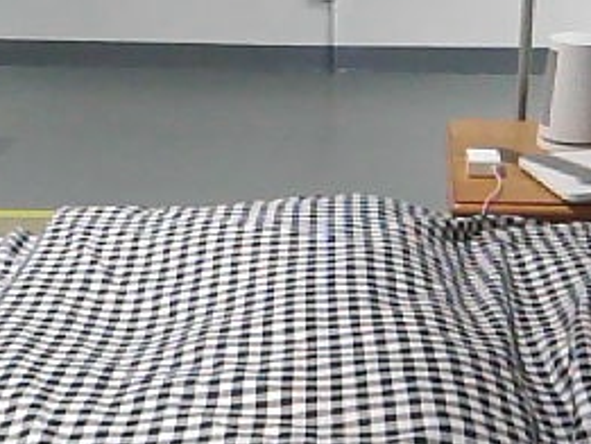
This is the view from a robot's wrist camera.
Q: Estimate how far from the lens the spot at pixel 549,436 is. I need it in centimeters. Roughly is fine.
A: 93 cm.
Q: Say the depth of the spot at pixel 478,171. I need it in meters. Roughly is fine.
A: 1.76 m.
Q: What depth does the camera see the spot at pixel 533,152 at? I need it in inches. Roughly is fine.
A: 73 in.
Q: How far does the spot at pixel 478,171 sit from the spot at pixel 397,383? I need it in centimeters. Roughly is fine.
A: 88 cm.
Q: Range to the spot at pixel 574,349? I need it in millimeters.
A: 1051 mm.
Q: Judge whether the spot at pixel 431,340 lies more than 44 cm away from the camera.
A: Yes.
